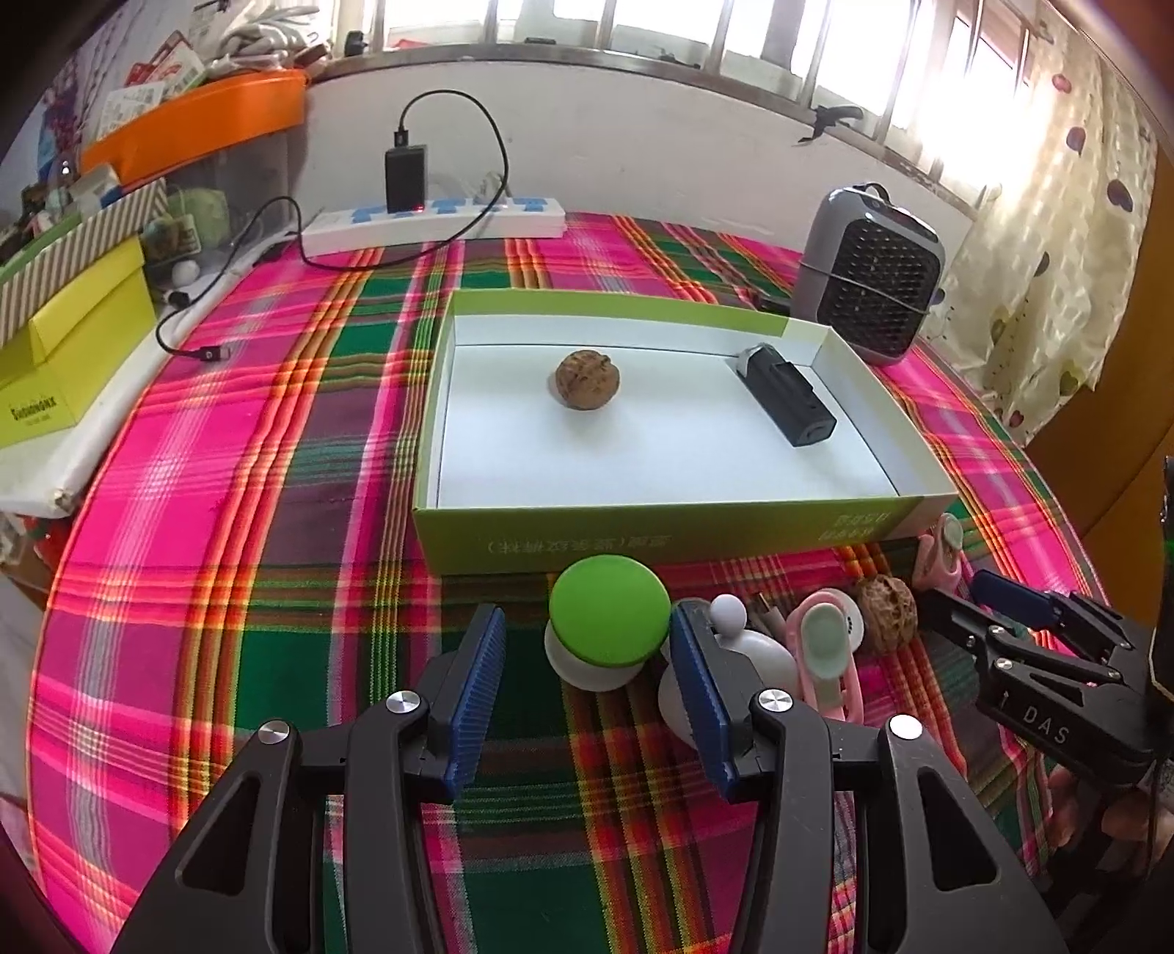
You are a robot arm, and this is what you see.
Which way should the camera pan to bring the white power strip to the centre of the view, left or right?
left
Should the operator aim the camera further right or left to frame the white power strip in the middle?
left
Which fits the blank to make this true, closer to or farther from: 'the white power strip is ___ the camera than the walnut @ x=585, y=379'?
farther from
Someone says the walnut is nearer to the camera than the white power strip. Are they right?
yes
If the items were listed from top to bottom as they appear in the image, would the walnut come before the white power strip?
no
